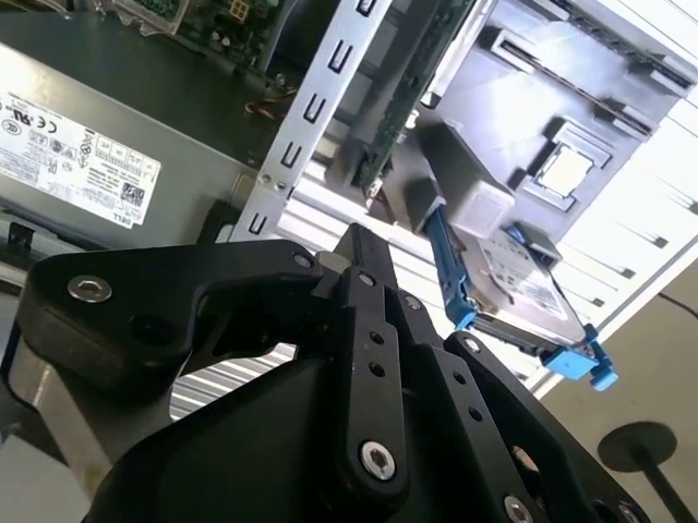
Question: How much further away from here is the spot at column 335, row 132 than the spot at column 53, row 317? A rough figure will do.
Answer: 29 cm

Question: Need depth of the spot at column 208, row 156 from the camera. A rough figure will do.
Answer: 20 cm

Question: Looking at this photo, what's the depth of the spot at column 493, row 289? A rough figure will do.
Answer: 27 cm

